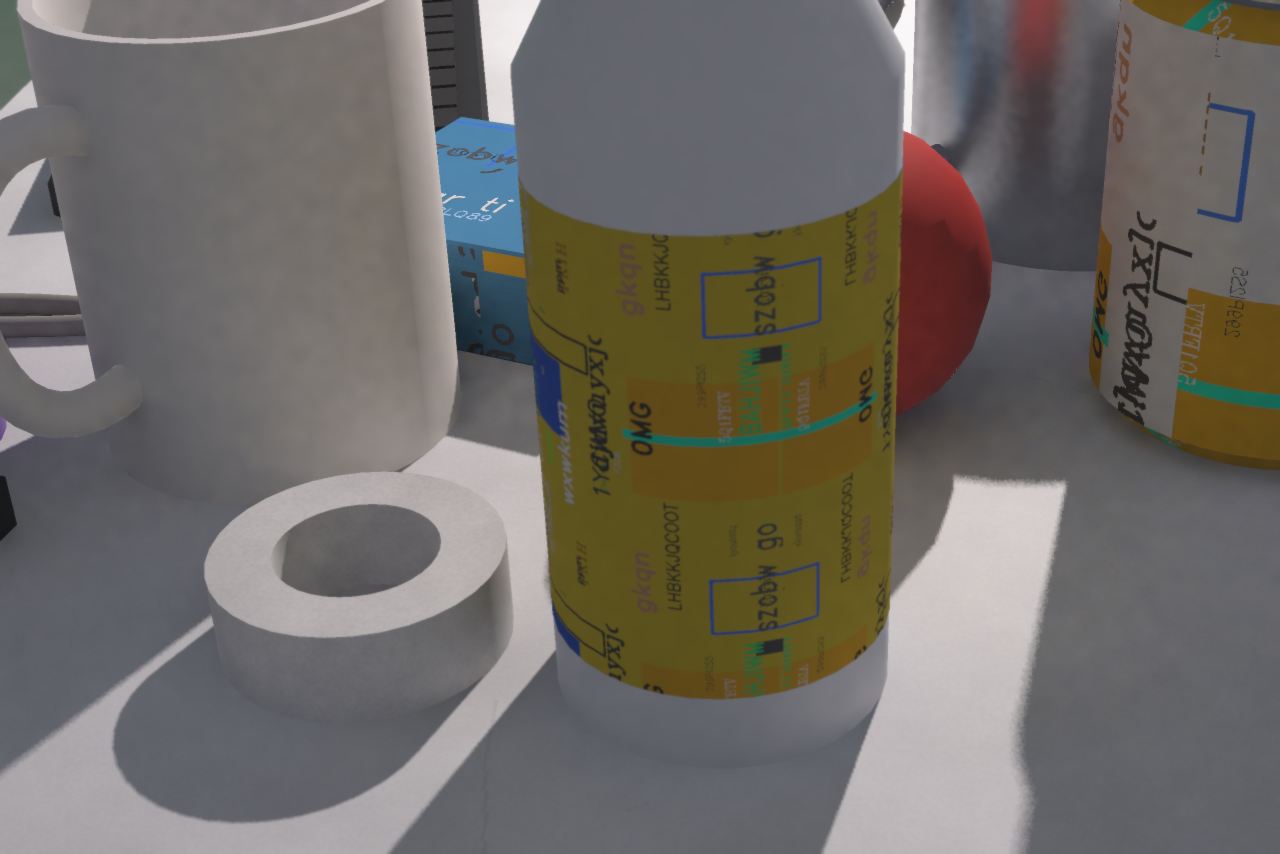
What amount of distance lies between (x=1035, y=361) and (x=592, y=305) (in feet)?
0.627

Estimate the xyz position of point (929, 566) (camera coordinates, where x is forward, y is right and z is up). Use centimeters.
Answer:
(37.0, 5.8, -2.8)

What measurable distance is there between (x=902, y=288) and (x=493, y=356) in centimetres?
11.9

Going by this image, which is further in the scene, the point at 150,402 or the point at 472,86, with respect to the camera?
the point at 472,86

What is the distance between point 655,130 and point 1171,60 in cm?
14.8

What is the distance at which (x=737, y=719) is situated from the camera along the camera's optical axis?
31.4 centimetres

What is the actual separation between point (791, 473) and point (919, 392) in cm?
11.3

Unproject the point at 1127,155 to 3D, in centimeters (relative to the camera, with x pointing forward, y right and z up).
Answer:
(38.6, 10.2, 5.7)

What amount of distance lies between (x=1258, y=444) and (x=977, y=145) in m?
0.130

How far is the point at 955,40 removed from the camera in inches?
18.79

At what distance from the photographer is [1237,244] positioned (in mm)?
370

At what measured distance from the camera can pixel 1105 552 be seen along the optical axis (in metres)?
0.372

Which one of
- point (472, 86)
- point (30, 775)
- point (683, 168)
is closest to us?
point (683, 168)

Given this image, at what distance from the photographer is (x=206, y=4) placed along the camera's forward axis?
1.398 feet

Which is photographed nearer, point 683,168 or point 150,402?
point 683,168

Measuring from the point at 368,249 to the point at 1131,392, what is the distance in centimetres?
16.8

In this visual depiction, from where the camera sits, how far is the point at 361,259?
0.385m

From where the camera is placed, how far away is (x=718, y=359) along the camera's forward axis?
0.918 ft

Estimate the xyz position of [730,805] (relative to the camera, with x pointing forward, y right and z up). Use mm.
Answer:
(311, 15, -64)

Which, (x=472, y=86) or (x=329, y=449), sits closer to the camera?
(x=329, y=449)

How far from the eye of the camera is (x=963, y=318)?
39.2 cm

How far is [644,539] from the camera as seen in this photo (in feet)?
0.981

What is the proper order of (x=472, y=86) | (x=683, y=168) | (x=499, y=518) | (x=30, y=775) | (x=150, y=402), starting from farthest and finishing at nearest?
(x=472, y=86) → (x=150, y=402) → (x=499, y=518) → (x=30, y=775) → (x=683, y=168)
